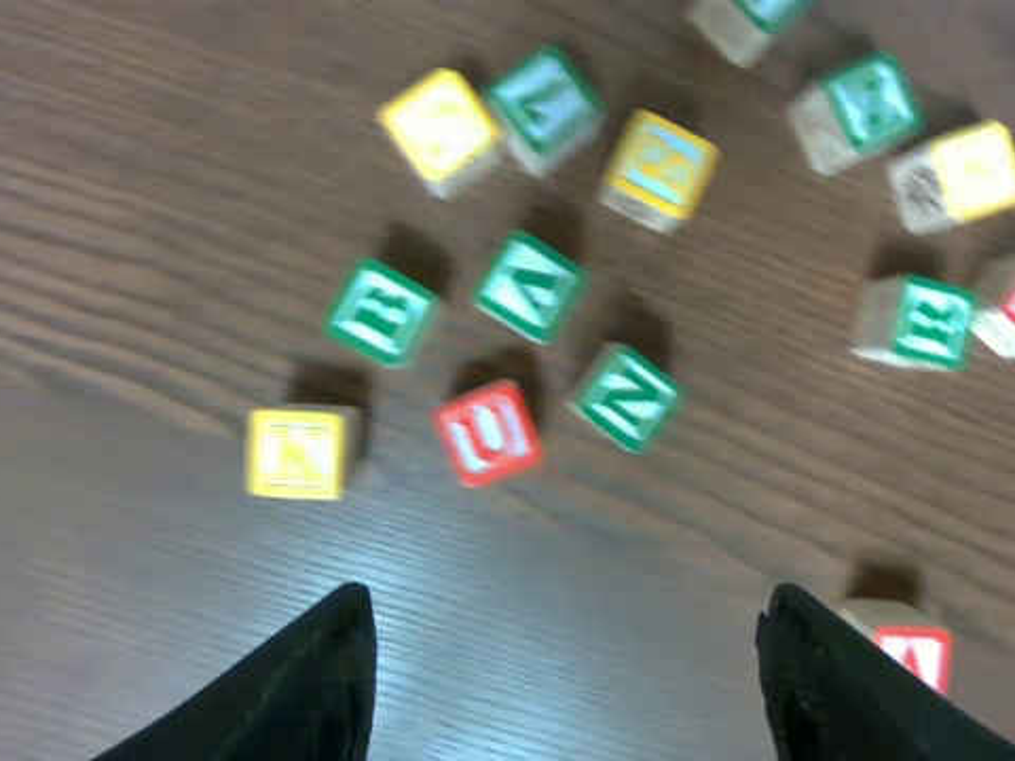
Would you mind estimating how wide the red block at pixel (485, 425) is? In inches, please.
I'd put it at 1.2 inches.

Can you tell how far the red block at pixel (485, 425) is from the camera? In inches, please.
It's 9.5 inches away.

